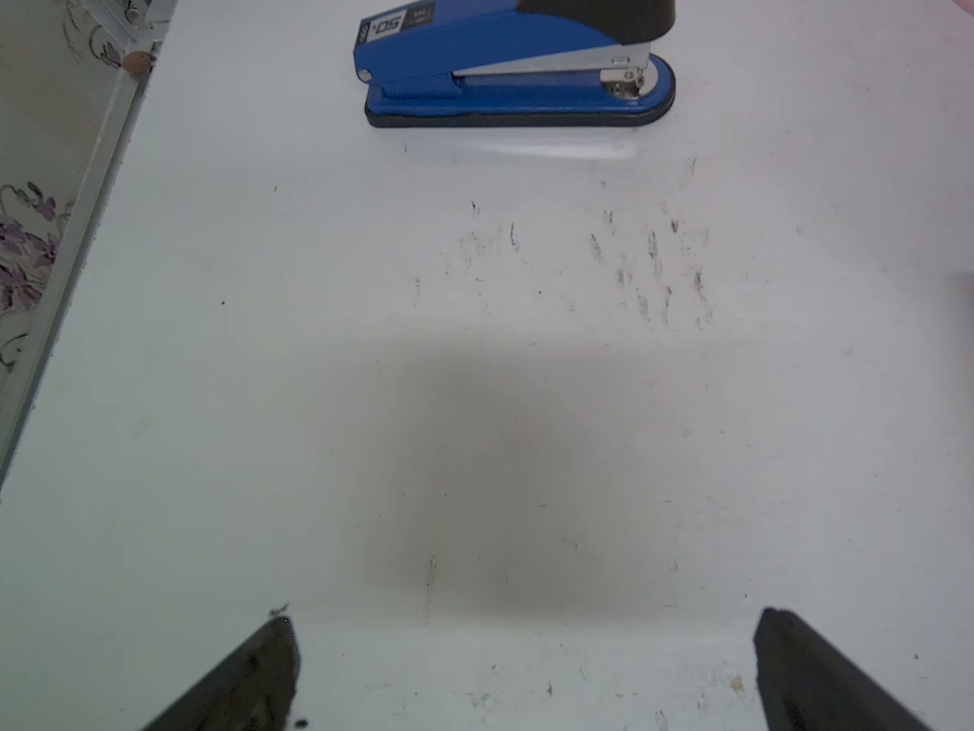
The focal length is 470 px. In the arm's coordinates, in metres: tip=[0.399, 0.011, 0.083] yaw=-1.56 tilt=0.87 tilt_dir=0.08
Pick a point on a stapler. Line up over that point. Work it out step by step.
Stapler: pixel (530, 50)
Spot straight below the gripper: (552, 612)
Error right in the picture ≈ -0.004 m
Error up in the picture ≈ 0.209 m
Picture right, in the arm's axes = (cos(yaw), sin(yaw)) = (cos(-1.56), sin(-1.56)) = (0.011, -1.000)
Picture up, in the arm's axes = (-sin(yaw), cos(yaw)) = (1.000, 0.011)
Move = error right · picture right + error up · picture up = -0.004 · (0.011, -1.000) + 0.209 · (1.000, 0.011) = (0.209, 0.006) m
Target = tip + move = (0.399, 0.011) + (0.209, 0.006) = (0.608, 0.017) m
Distance to move = √(0.209² + 0.006²) = 0.209 m
Lined up already (within 0.02 m)? 0.209 ≥ 0.02, so no
